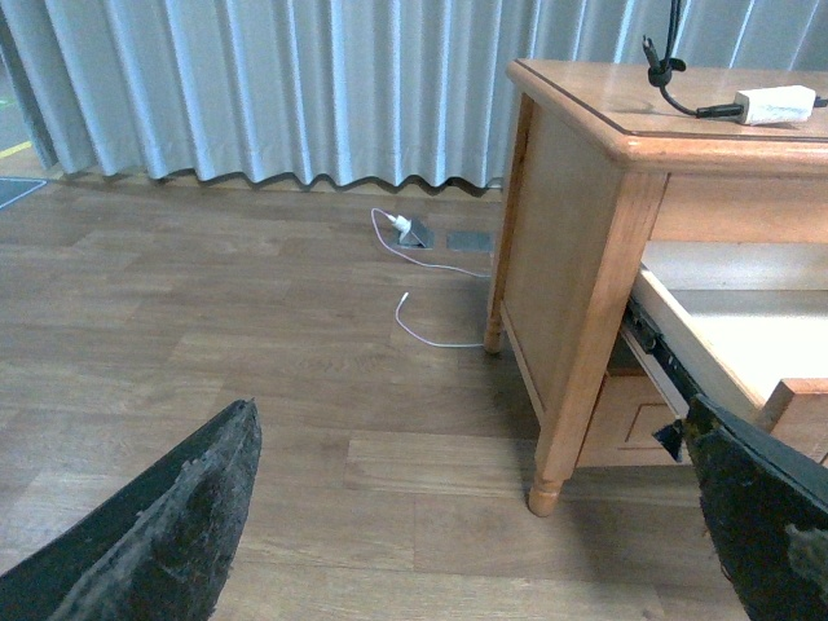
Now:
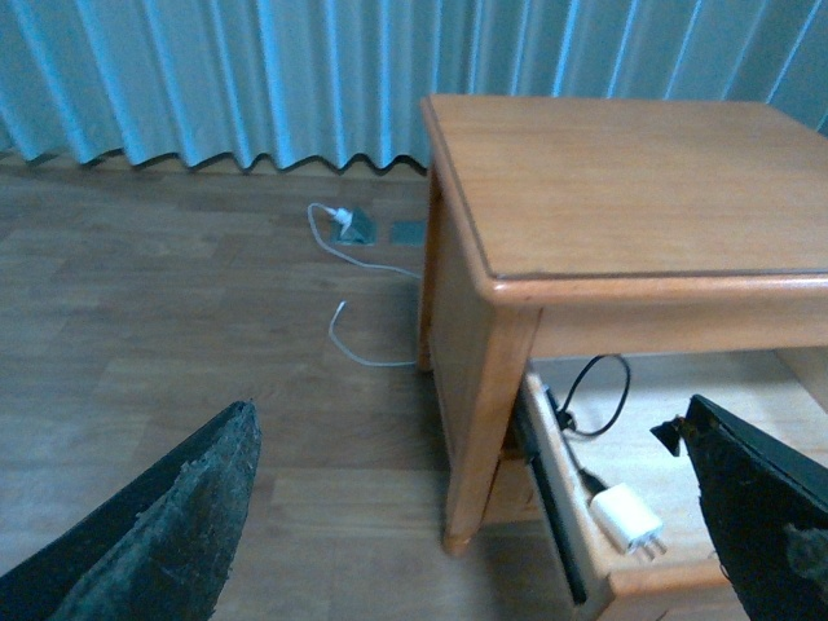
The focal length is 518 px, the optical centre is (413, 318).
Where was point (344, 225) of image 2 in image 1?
[403, 232]
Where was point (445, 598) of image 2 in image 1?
[534, 553]
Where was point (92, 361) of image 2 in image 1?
[167, 335]
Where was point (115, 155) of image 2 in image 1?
[185, 175]
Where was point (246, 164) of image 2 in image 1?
[307, 182]
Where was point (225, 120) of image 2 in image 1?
[291, 139]
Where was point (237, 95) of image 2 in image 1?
[304, 114]
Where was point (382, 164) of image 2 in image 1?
[436, 183]
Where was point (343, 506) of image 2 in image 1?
[420, 466]
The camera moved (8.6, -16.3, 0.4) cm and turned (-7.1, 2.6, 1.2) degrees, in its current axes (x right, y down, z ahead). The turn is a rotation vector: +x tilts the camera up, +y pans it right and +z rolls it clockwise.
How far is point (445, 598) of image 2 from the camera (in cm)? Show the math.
In image 1: (534, 553)
Lens distortion: small
Corrected for the turn = (534, 553) rotated by (7.1, -2.6, -1.2) degrees = (508, 475)
Disparity in y = 475 − 598 = -123 px
Pixels from centre = 475 − 318 = 157 px
Depth = (focal length × move down − pixels from centre × move ahead) ÷ disparity = (518 × (-16.3) − 157 × 0.4) ÷ (-123) = (-8443.4 − 62.8) ÷ (-123) = -8506.2 ÷ (-123) = 69.2 cm
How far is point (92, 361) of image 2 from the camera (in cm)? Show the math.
In image 1: (167, 335)
Lens distortion: small
Corrected for the turn = (167, 335) rotated by (7.1, -2.6, -1.2) degrees = (136, 276)
Disparity in y = 276 − 361 = -85 px
Pixels from centre = 276 − 318 = -42 px
Depth = (focal length × move down − pixels from centre × move ahead) ÷ disparity = (518 × (-16.3) − (-42) × 0.4) ÷ (-85) = (-8443.4 − (-16.8)) ÷ (-85) = -8426.6 ÷ (-85) = 99.1 cm
